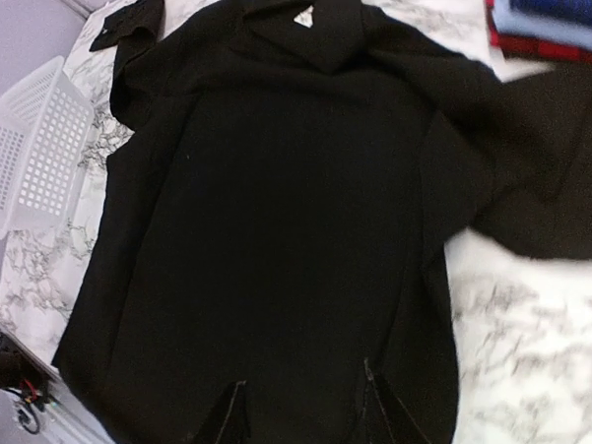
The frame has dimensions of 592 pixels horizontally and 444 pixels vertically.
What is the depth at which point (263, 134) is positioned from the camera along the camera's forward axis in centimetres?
31.1

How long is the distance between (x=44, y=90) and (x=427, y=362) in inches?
24.15

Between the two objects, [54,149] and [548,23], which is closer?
[548,23]

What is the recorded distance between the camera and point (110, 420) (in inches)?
11.76

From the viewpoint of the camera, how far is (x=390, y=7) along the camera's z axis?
30.6 cm

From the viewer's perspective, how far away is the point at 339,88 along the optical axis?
0.285m

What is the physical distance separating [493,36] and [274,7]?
232mm

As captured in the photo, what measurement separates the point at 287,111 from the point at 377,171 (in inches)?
4.16

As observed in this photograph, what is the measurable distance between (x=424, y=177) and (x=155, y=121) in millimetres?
298

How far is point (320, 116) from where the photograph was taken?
0.959 feet

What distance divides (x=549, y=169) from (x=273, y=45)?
0.287 m

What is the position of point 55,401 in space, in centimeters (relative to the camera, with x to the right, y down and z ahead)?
(-34.9, 26.0, 35.9)

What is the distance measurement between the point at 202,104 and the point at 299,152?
0.139 metres

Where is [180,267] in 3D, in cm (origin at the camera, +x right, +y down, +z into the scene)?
(-11.1, 4.4, 31.3)

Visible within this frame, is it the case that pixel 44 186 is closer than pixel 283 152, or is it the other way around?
pixel 283 152

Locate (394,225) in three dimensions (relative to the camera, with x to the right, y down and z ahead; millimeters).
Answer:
(75, 3, 252)

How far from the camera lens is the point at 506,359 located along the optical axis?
0.203 metres

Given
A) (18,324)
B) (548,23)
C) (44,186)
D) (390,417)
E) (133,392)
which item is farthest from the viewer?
(18,324)

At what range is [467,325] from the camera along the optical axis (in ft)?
0.726

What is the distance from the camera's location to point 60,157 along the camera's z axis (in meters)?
0.385

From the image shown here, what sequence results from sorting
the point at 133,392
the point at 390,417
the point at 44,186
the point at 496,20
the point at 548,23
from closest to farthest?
the point at 390,417, the point at 548,23, the point at 496,20, the point at 133,392, the point at 44,186

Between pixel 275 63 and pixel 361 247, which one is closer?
pixel 361 247

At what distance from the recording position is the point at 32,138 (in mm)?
325
